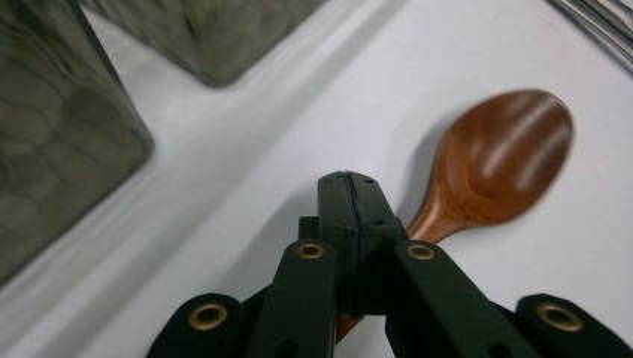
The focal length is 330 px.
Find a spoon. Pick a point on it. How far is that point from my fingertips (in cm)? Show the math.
Where the fingertips would meet: pixel (344, 200), depth ≈ 11.4 cm
Spoon: pixel (506, 142), depth ≈ 10.6 cm
Forward = object depth - fingertip depth = 10.6 - 11.4 = -0.8 cm
Right of the fingertips ≈ 5.3 cm
Down from the fingertips ≈ -2.0 cm
Distance = √(forward² + right² + down²) = √((-0.8)² + 5.3² + (-2.0)²) = 5.7 cm
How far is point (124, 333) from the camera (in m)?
0.093
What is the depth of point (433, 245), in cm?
7.0
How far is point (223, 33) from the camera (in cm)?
11.4
